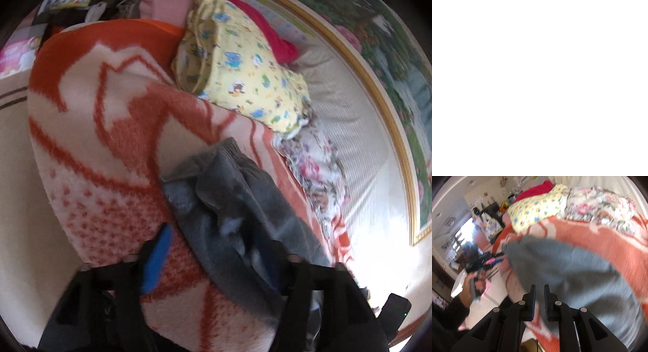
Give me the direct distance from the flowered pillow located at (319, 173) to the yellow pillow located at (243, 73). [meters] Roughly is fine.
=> ~0.42 meters
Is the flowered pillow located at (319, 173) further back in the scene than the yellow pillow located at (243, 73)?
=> yes
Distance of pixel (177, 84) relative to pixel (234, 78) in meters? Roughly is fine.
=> ~0.12 meters
